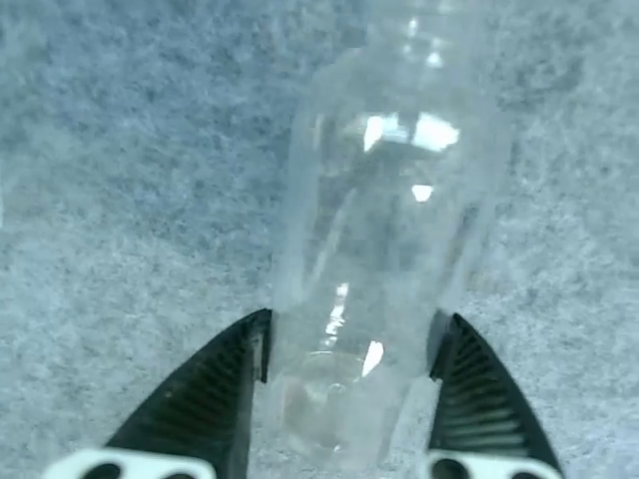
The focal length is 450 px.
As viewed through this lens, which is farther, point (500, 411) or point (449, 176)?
point (449, 176)

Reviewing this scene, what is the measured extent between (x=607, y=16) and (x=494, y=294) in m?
0.078

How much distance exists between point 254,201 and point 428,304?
0.058 m

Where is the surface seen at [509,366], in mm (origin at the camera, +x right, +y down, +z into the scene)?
(59, 42, 148)

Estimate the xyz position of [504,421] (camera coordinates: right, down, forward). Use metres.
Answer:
(0.032, 0.034, 0.084)

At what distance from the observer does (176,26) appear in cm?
10.8

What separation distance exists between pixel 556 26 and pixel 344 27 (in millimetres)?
51

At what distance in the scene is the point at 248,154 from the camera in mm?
120

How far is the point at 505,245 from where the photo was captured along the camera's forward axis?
13.1 cm

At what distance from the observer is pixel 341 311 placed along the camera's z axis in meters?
0.130

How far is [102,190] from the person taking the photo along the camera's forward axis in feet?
0.404

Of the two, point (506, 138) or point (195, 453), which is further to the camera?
point (506, 138)

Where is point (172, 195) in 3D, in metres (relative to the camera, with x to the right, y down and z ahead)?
(-0.044, -0.012, 0.124)

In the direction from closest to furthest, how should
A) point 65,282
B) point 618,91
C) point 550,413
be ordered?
1. point 618,91
2. point 65,282
3. point 550,413

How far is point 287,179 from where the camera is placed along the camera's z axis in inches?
4.78

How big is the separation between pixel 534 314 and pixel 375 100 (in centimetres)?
8.4

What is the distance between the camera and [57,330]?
0.141 metres

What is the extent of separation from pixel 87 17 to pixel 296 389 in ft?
0.372

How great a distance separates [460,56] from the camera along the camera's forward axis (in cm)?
11.0

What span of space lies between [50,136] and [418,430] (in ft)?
0.459

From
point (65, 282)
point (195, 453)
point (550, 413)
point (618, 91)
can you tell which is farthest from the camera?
point (550, 413)

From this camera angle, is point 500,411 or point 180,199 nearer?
point 500,411

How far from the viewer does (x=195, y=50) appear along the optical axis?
110 mm
